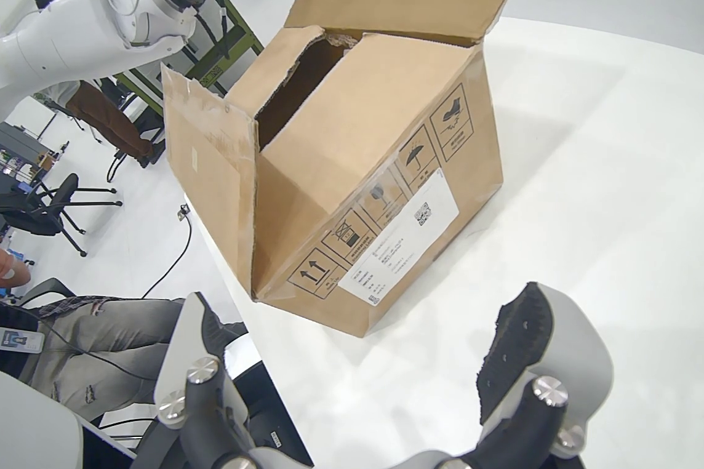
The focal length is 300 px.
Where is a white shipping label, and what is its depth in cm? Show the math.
Position in the image: (401, 243)
Edge pixels: (356, 296), (450, 189)
Apparent size = sqrt((450 - 356)^2 + (296 - 189)^2) = 142 px
Real size: about 13.2 cm
Depth = focal length * real size / apparent size = 300 * 13.2 / 142 = 27.9 cm
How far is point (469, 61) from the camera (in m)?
0.195
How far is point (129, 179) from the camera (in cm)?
262.0
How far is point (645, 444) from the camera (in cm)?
19.2
